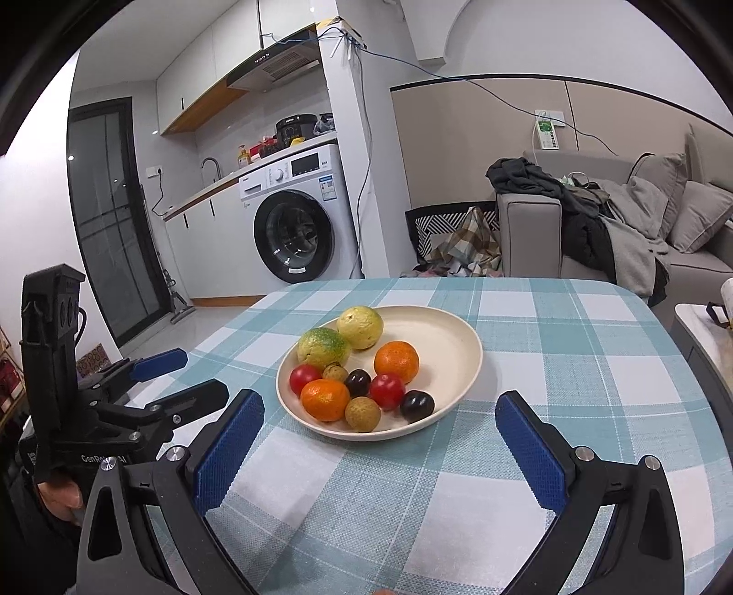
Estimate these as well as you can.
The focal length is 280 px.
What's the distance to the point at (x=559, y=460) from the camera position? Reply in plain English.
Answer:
I'd say 0.061 m.
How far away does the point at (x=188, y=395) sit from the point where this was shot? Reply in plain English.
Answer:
Maybe 0.127 m.
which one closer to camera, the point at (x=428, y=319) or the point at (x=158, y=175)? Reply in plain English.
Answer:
The point at (x=428, y=319), by the look of it.
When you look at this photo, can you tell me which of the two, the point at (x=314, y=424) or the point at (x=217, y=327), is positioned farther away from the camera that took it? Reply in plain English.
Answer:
The point at (x=217, y=327) is more distant.
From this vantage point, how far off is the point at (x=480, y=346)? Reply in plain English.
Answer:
Around 0.237 m.
